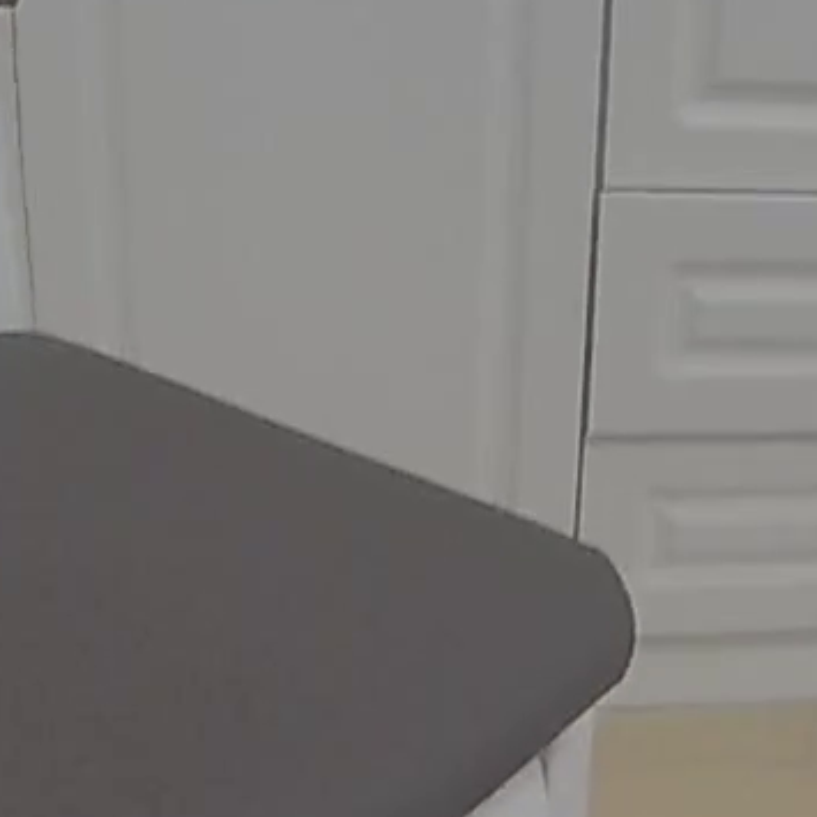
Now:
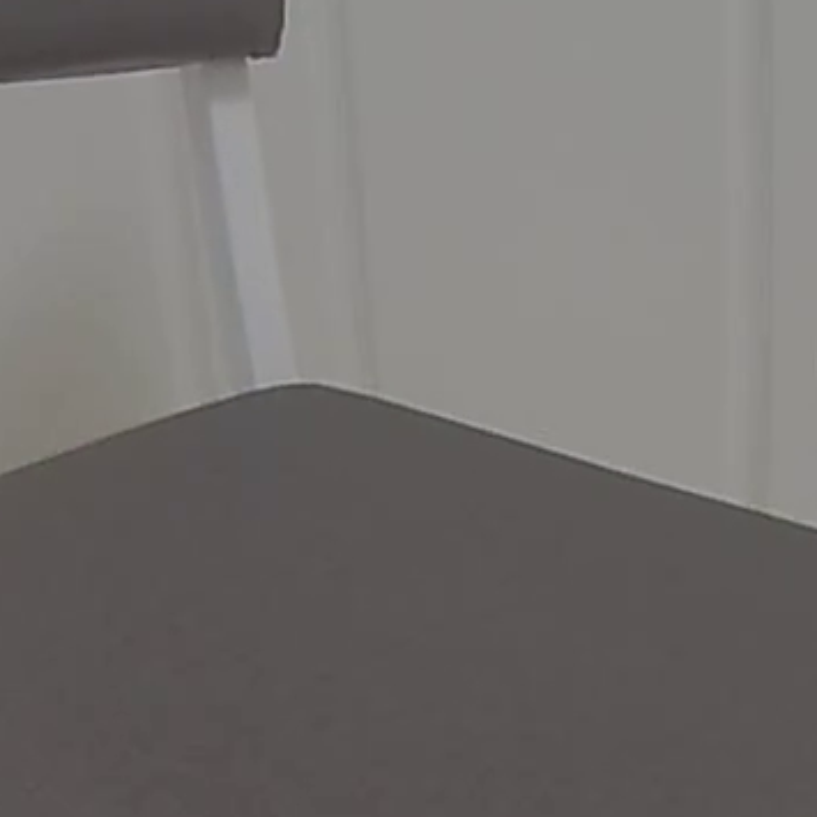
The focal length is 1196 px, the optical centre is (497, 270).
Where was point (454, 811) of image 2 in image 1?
[40, 739]
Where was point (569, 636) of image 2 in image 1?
[197, 582]
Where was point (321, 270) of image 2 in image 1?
[74, 222]
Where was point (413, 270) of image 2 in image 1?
[172, 225]
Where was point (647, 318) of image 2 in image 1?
[402, 284]
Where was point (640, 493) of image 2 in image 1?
[310, 450]
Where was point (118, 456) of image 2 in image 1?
out of view
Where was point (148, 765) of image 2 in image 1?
out of view
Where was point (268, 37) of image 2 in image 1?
out of view
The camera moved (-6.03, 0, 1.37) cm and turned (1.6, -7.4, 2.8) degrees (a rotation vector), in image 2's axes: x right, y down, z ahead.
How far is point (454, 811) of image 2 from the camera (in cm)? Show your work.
In image 1: (40, 739)
Lens distortion: too large to triangulate
Estimated depth: about 26.8 cm
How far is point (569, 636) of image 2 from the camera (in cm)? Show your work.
In image 1: (197, 582)
Lens distortion: too large to triangulate
Estimated depth: about 33.8 cm
